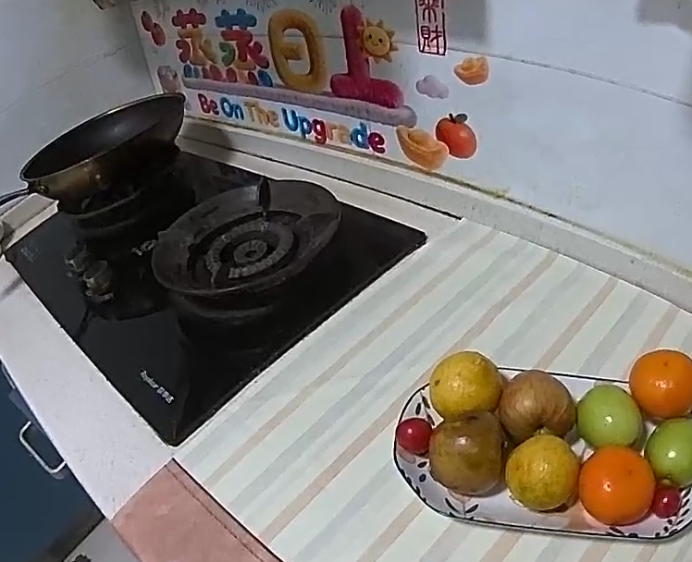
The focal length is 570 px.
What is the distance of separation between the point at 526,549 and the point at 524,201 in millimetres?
432

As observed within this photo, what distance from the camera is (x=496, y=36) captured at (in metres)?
0.57

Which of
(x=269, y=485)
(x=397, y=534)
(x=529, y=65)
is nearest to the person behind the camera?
(x=397, y=534)

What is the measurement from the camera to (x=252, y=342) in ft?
2.06

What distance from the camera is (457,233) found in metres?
0.72

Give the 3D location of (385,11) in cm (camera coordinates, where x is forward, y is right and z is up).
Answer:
(66.1, 3.6, 34.4)

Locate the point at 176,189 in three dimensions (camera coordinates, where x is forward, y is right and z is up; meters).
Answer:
(0.970, -0.301, 0.169)

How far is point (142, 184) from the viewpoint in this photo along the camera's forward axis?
90.5cm

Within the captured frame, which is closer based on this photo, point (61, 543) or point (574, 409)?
point (574, 409)

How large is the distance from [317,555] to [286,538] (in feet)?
0.11

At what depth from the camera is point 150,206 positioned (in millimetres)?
920

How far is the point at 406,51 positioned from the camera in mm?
673

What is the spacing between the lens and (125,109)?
3.371 ft

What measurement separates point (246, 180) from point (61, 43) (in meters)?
0.56

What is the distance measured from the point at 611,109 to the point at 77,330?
2.305 feet

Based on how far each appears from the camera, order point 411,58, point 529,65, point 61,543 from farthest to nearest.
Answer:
point 61,543 → point 411,58 → point 529,65

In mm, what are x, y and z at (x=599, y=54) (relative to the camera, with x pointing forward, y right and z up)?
(494, 236, 238)

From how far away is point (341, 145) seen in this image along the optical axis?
2.866 feet

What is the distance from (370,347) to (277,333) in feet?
0.36

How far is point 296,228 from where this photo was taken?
752 mm

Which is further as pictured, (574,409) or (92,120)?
(92,120)

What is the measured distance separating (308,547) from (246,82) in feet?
2.59

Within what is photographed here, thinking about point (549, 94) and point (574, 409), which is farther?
point (549, 94)
